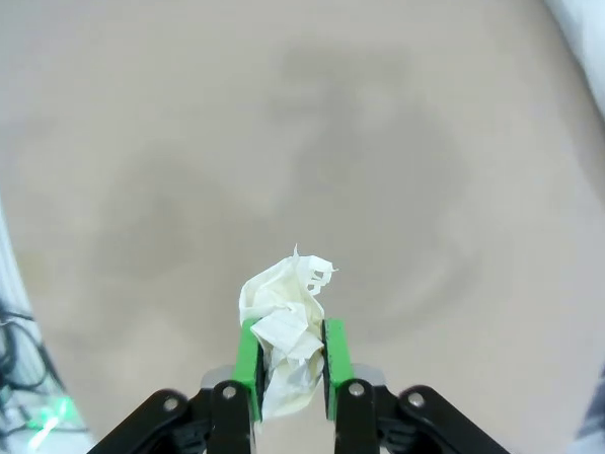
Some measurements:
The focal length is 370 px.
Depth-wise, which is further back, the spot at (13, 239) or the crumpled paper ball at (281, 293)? The spot at (13, 239).
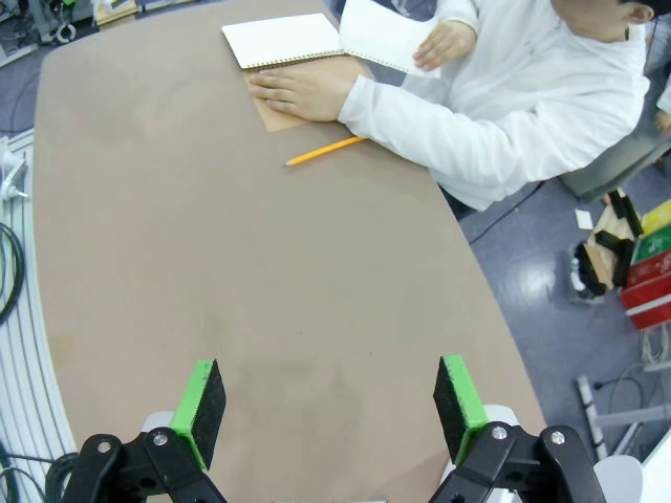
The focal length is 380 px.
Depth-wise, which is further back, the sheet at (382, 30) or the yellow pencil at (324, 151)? The sheet.
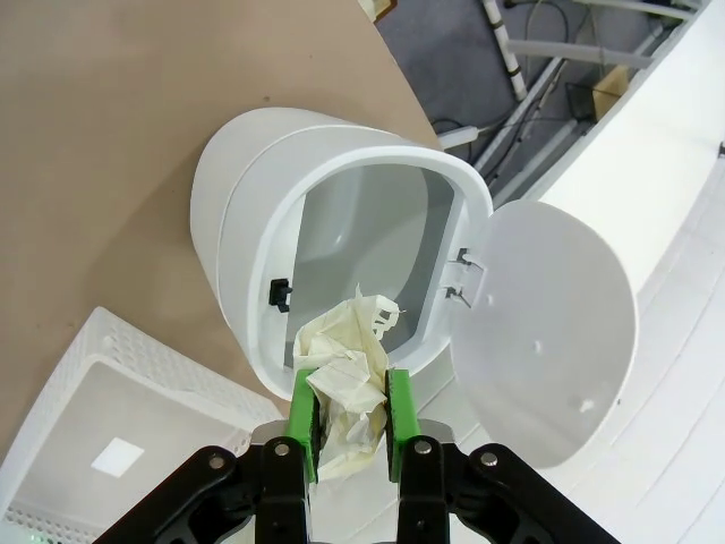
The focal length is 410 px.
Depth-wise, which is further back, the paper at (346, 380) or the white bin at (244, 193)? The white bin.
